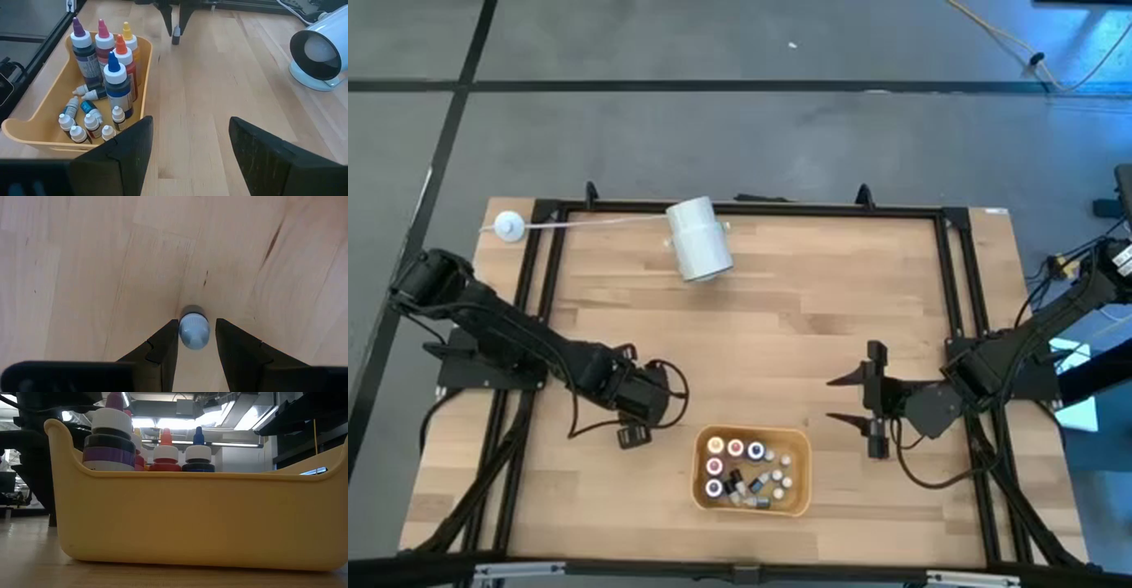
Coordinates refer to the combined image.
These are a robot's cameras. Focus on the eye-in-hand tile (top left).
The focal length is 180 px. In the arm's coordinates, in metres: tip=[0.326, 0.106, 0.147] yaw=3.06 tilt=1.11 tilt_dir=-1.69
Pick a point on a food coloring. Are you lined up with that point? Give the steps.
Food coloring: pixel (106, 82)
Where the gripper would land, going straight down: (173, 195)
Offset right in the image: about -0.094 m
Offset up in the image: about 0.107 m
Image right, in the arm's axes = (cos(yaw), sin(yaw)) = (cos(3.06), sin(3.06)) = (-0.997, 0.082)
Image up, in the arm's axes = (-sin(yaw), cos(yaw)) = (-0.082, -0.997)
Move = offset right * image right + offset up * image up = -0.094 * (-0.997, 0.082) + 0.107 * (-0.082, -0.997) = (0.085, -0.114) m
Target = tip + move = (0.326, 0.106) + (0.085, -0.114) = (0.411, -0.008) m
Length of the move = sqrt(0.085^2 + (-0.114)^2) = 0.142 m
Lined up (within 0.02 m)? 0.142 >= 0.02, so no
